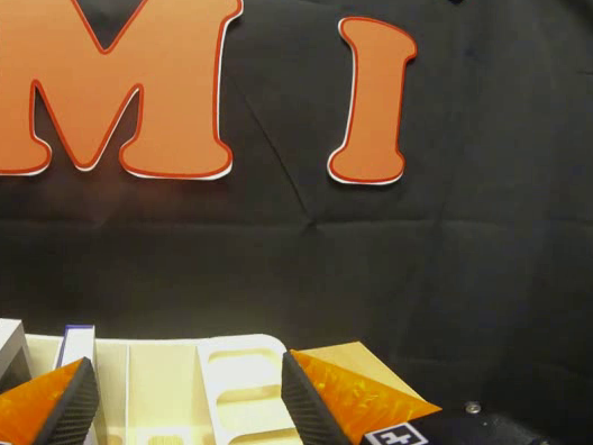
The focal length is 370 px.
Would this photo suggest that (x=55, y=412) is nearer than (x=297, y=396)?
Yes

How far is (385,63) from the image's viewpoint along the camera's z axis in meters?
0.51

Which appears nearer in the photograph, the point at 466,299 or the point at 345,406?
the point at 345,406

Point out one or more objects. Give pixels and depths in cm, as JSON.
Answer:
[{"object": "white bookshelf", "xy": [240, 419], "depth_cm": 29.6}, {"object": "black cloth wall", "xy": [173, 262], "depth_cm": 49.4}]

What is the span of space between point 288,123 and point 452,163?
1.165 feet

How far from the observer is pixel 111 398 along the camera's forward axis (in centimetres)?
34.6

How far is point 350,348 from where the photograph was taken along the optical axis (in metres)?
0.70

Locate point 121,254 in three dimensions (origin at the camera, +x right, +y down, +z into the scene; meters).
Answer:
(-0.240, 0.054, 0.459)

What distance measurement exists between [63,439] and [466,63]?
31.63 inches

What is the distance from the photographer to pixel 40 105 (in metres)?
0.33

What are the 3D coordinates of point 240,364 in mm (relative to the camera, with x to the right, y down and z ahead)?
(-51, 177, 368)

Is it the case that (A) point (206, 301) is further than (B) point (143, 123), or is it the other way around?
(A) point (206, 301)

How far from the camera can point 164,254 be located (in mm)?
483

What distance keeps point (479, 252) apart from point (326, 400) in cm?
76.7

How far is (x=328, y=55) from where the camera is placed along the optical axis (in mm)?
468

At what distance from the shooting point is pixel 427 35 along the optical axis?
548 millimetres

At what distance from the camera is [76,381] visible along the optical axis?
0.11 metres

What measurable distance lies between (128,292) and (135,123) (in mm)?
286
